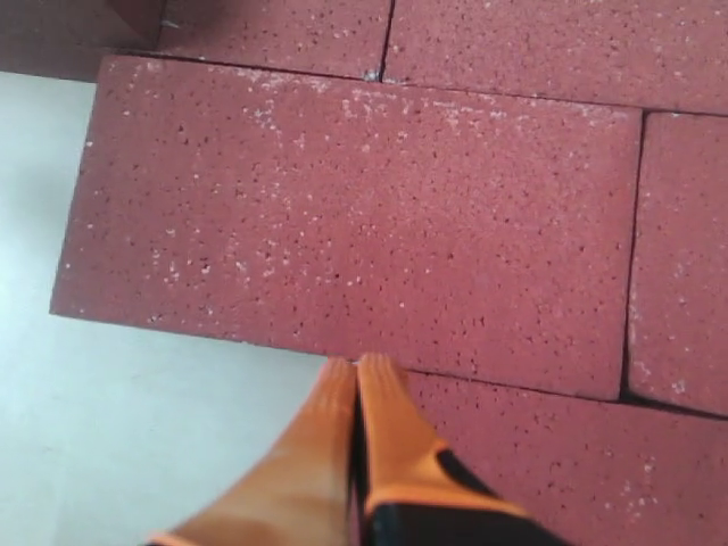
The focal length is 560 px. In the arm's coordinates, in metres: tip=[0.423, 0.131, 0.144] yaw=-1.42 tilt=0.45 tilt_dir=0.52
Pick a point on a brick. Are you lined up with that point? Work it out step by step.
Brick: at (444, 230)
Going straight down, the gripper lands at: (402, 344)
Offset right in the picture ≈ 0.016 m
Offset up in the picture ≈ 0.047 m
Picture right, in the arm's axes = (cos(yaw), sin(yaw)) = (cos(-1.42), sin(-1.42)) = (0.150, -0.989)
Picture up, in the arm's axes = (-sin(yaw), cos(yaw)) = (0.989, 0.150)
Move = offset right * picture right + offset up * picture up = 0.016 * (0.150, -0.989) + 0.047 * (0.989, 0.150) = (0.049, -0.009) m
Target = tip + move = (0.423, 0.131) + (0.049, -0.009) = (0.472, 0.122) m
Distance to move = sqrt(0.049^2 + (-0.009)^2) = 0.050 m
Lined up (within 0.02 m)? 0.050 >= 0.02, so no
